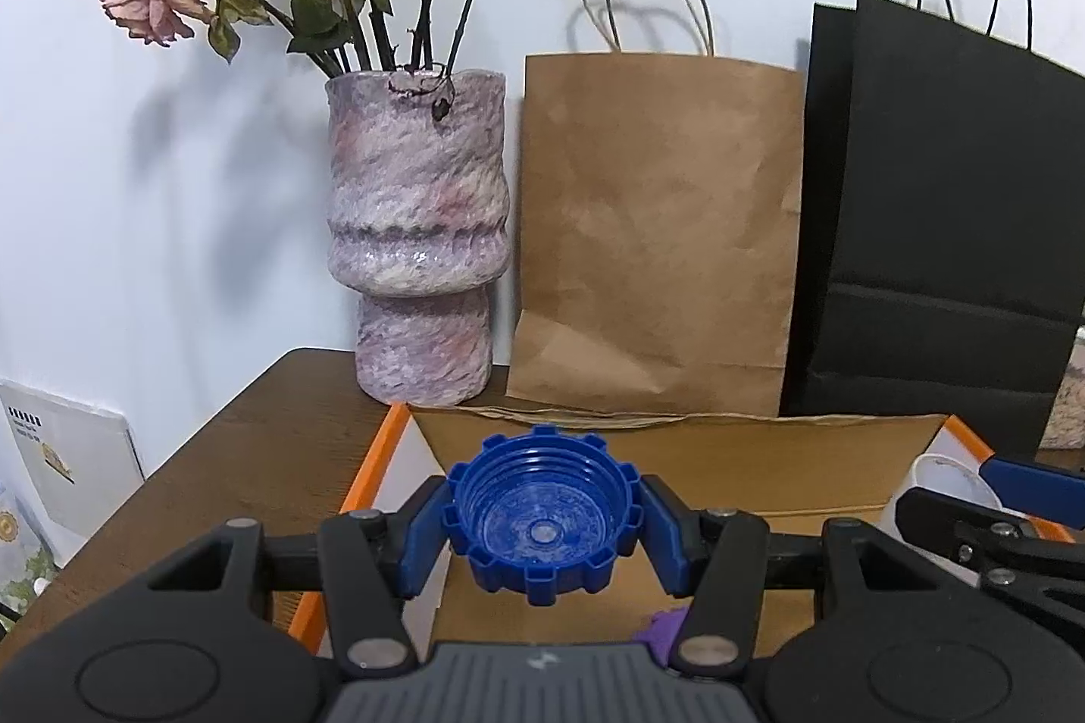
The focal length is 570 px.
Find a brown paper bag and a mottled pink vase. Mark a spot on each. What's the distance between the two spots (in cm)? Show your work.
Brown paper bag: at (660, 179), depth ≈ 37.3 cm
Mottled pink vase: at (420, 207), depth ≈ 33.8 cm
Difference in the image plane ≈ 16.0 cm
Depth difference = 37.3 − 33.8 = 3.5 cm
Total distance = √(difference in the image plane² + depth difference²) = √(16.0² + 3.5²) = 16.4 cm
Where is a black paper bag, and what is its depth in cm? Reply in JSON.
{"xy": [955, 179], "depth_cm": 29.7}
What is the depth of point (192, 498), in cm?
29.6
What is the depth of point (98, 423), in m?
0.635
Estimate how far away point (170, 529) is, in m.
0.268
